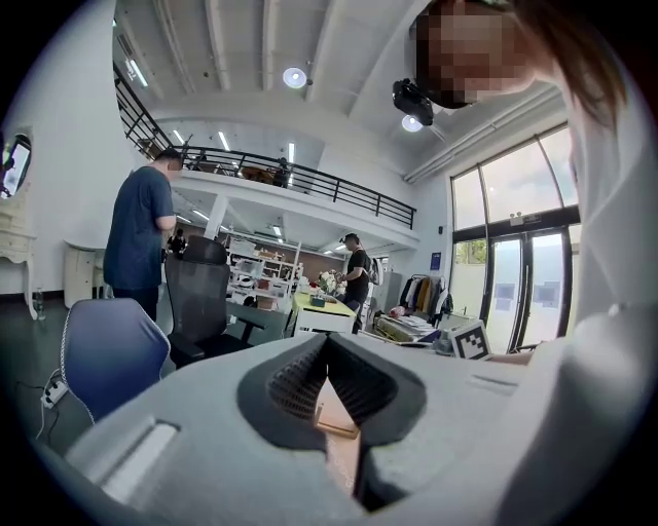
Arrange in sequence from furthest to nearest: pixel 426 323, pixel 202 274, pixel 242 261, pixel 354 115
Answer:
pixel 354 115, pixel 242 261, pixel 426 323, pixel 202 274

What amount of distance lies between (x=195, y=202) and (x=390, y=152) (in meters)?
6.63

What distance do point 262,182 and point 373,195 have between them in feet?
10.55

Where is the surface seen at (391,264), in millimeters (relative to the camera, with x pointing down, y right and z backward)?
(197, 2187, -5130)

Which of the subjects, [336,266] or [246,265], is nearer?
[246,265]

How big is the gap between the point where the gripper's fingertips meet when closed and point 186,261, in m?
1.12

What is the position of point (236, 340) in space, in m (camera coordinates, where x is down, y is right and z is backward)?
(0.635, -0.703, -1.020)

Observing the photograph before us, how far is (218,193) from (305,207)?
2101 millimetres

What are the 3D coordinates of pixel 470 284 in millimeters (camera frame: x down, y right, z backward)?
(569, 3201, -2742)

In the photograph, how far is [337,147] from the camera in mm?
4116

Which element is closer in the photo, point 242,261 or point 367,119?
point 242,261

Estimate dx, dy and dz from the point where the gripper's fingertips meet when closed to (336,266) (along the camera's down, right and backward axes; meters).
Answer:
(0.387, 0.496, -8.664)

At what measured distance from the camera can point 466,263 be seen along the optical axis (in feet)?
9.67

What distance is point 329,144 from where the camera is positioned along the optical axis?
159.44 inches

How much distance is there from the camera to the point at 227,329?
204.3 centimetres

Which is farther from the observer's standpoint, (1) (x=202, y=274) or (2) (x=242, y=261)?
(2) (x=242, y=261)

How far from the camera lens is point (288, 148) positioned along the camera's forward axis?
5229 millimetres

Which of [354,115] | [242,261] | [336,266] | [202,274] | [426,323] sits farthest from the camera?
[336,266]

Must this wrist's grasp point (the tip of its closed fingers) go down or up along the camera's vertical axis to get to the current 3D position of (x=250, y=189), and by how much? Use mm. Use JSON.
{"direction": "up", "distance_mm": 1641}

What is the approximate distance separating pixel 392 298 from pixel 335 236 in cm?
285.3

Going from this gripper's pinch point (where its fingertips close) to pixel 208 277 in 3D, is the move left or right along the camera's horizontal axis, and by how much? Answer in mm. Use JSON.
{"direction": "left", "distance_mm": 856}

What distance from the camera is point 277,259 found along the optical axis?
346.9cm

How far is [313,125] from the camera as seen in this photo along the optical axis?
3.83 metres

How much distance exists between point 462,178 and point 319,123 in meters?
4.50

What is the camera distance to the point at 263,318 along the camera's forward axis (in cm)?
294.1

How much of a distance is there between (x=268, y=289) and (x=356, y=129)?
17.518ft

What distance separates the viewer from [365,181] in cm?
433.7
